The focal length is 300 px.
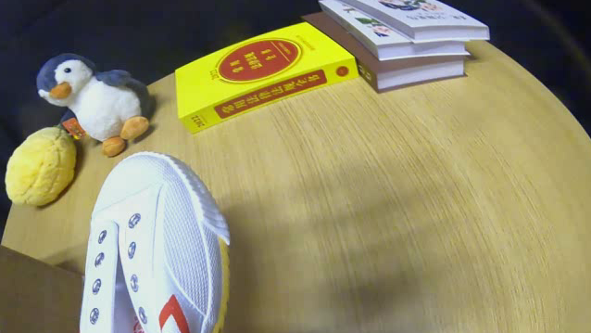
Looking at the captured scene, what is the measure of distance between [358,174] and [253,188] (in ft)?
0.394

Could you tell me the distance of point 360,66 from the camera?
1.320 ft

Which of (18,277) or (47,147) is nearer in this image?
(18,277)

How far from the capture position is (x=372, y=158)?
1.111 ft

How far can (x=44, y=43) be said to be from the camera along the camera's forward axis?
0.486m

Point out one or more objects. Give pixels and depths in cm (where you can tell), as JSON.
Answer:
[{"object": "white sneaker", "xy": [148, 263], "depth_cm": 11.1}, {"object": "plush penguin", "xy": [97, 102], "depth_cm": 41.4}, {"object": "yellow book", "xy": [264, 72], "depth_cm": 41.9}, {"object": "yellow plush", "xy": [41, 166], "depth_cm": 39.8}, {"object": "bench", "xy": [426, 217], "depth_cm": 28.4}, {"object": "stacked books", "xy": [398, 32]}]

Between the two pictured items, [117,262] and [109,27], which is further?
[109,27]

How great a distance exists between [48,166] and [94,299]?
44.6 cm

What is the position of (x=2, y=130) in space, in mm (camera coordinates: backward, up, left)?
(-675, 228, 937)

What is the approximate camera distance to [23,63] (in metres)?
0.507

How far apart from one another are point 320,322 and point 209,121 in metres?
0.331

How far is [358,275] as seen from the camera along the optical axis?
0.262 meters

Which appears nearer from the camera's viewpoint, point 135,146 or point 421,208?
point 421,208

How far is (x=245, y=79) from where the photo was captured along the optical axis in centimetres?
42.1

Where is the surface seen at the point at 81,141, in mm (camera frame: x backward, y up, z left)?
(-529, 87, 436)

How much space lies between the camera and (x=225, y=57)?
1.580 ft

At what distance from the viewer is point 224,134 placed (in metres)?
0.414

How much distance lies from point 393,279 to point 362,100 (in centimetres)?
25.5
